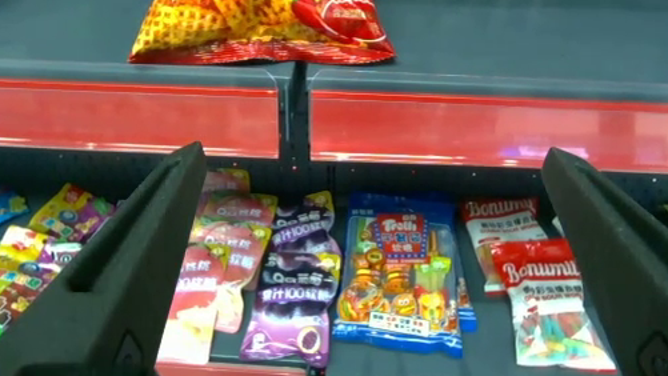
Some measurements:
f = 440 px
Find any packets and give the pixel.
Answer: (400, 271)
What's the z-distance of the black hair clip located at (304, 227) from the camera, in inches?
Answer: I can't tell, because I don't see any black hair clip.
